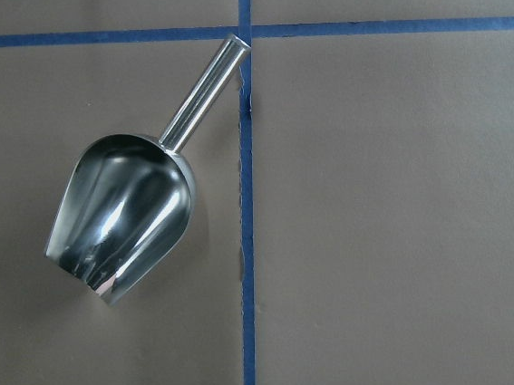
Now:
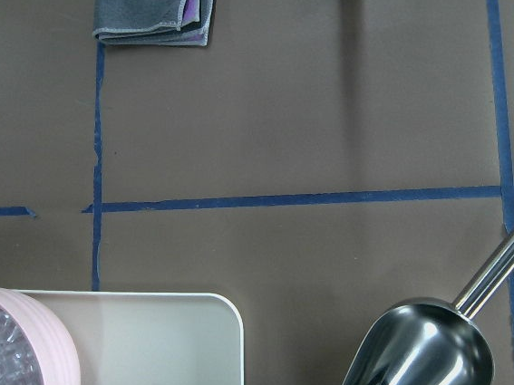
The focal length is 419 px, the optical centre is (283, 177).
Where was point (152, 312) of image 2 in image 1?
out of view
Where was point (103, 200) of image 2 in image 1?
out of view
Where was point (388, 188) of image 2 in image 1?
[125, 28]
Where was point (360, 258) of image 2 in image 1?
[94, 105]
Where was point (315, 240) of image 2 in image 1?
[46, 85]
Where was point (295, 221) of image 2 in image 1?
[25, 64]
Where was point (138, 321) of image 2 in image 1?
out of view
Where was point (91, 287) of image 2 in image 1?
out of view
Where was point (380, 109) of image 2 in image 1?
out of view
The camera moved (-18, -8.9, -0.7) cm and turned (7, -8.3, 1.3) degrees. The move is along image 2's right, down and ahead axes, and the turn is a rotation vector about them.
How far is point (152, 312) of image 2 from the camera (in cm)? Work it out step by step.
In image 1: out of view, so can't triangulate
Depth by eye ≈ 42.1 cm
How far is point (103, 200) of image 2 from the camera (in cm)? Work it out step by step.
In image 1: out of view, so can't triangulate
Depth by eye ≈ 44.9 cm
